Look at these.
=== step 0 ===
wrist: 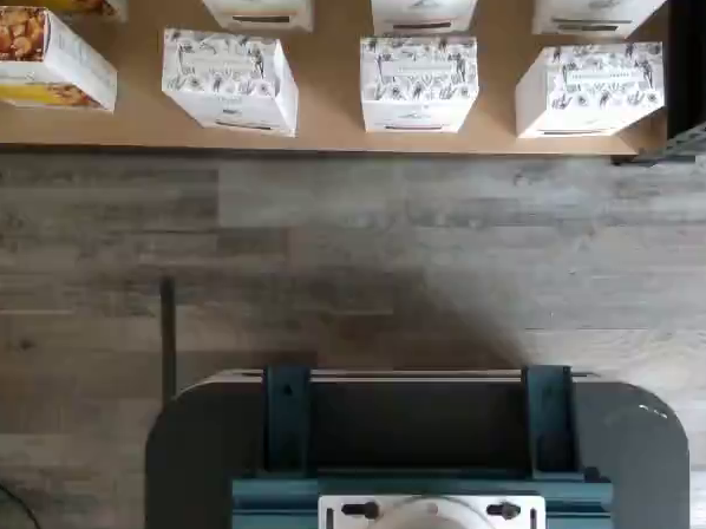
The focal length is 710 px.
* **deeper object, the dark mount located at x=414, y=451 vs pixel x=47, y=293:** pixel x=47, y=293
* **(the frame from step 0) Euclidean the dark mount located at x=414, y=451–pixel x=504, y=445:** 8.3 cm
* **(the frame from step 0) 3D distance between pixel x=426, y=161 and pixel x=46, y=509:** 72.8 cm
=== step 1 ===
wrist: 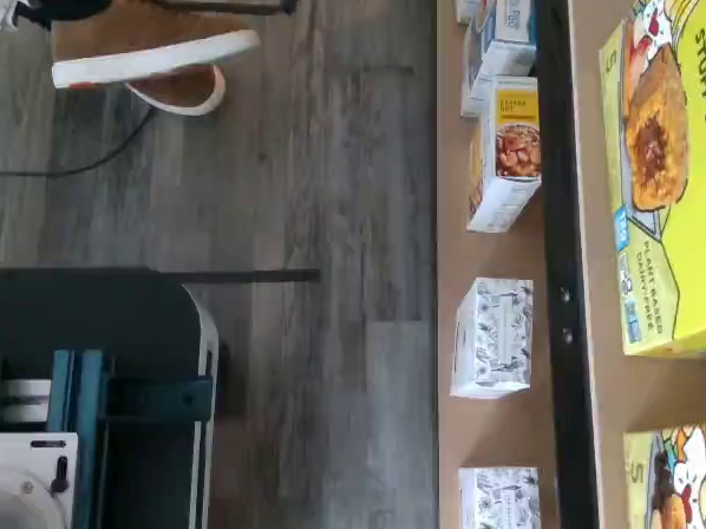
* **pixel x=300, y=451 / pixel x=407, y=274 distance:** 30.1 cm
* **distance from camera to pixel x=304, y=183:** 110.8 cm
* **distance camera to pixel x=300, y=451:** 100.6 cm
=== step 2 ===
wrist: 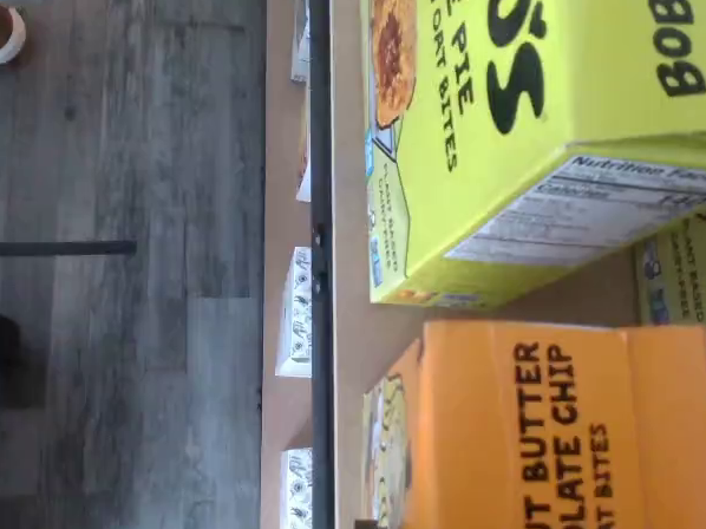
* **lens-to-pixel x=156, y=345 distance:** 95.8 cm
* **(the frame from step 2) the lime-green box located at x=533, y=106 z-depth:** 14.6 cm
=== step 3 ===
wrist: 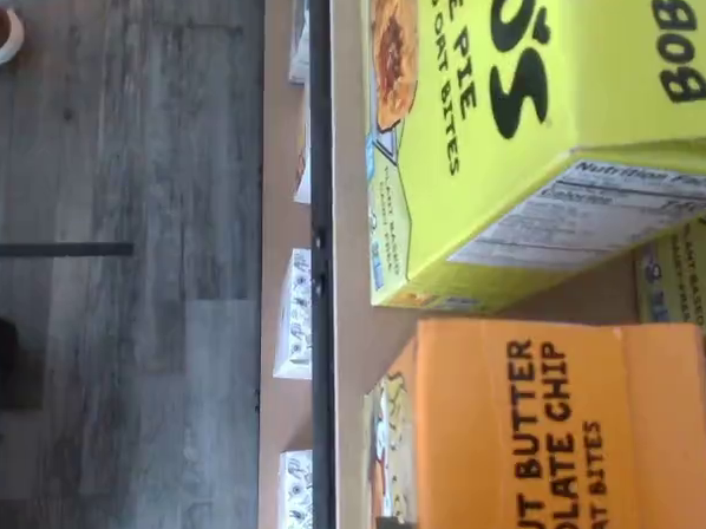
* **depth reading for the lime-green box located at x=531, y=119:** 14.9 cm
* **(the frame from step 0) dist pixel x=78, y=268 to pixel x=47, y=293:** 5.6 cm
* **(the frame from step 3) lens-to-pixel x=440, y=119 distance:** 19.9 cm
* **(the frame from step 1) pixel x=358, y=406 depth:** 101.9 cm
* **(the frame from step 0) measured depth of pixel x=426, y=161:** 99.8 cm
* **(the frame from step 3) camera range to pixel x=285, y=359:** 76.1 cm
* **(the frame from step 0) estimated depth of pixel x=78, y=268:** 102.1 cm
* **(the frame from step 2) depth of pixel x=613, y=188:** 15.0 cm
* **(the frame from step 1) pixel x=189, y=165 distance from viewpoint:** 112.1 cm
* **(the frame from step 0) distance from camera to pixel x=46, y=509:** 101.7 cm
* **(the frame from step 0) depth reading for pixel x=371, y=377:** 68.8 cm
